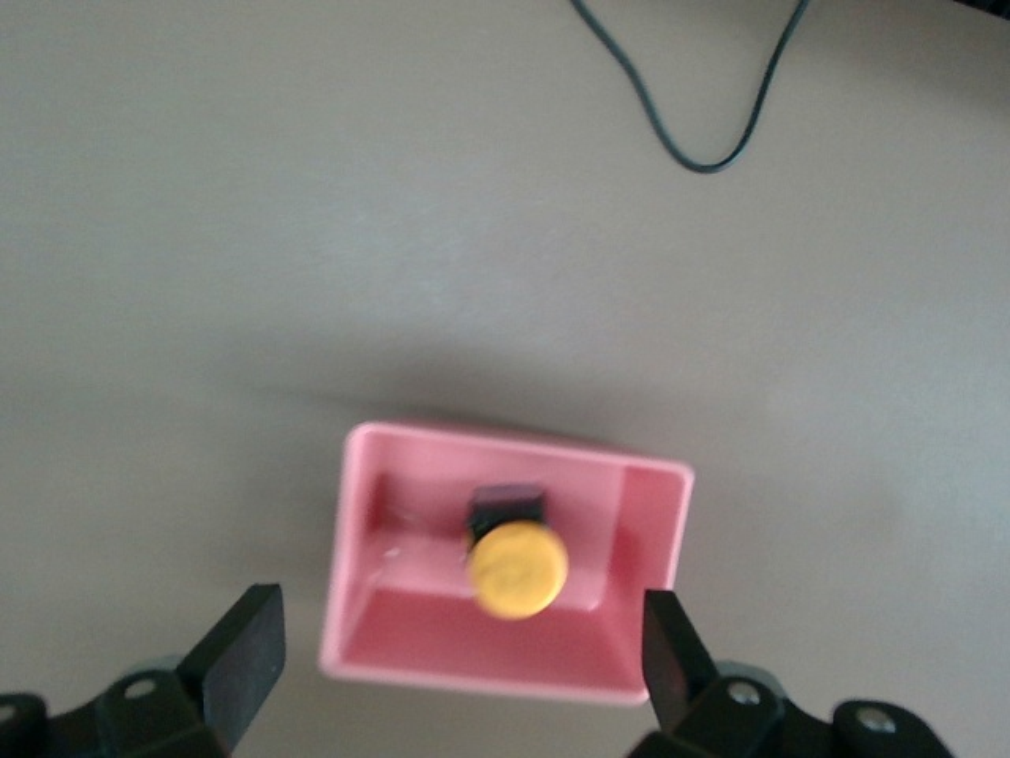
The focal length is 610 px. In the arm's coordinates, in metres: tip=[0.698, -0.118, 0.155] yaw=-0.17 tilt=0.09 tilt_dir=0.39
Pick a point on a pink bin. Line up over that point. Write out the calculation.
Pink bin: at (360, 632)
Where the gripper would land: (462, 475)
Gap right in the picture: about -0.049 m
Gap up in the picture: about -0.064 m
Picture right, in the arm's axes = (cos(yaw), sin(yaw)) = (cos(-0.17), sin(-0.17)) = (0.986, -0.169)
Picture up, in the arm's axes = (-sin(yaw), cos(yaw)) = (0.169, 0.986)
Move = gap right * picture right + gap up * picture up = -0.049 * (0.986, -0.169) + (-0.064) * (0.169, 0.986) = (-0.059, -0.055) m
New position = tip + move = (0.698, -0.118) + (-0.059, -0.055) = (0.639, -0.173) m
Length of the move = sqrt((-0.059)^2 + (-0.055)^2) = 0.081 m
Already lined up (within 0.02 m)? 0.081 >= 0.02, so no
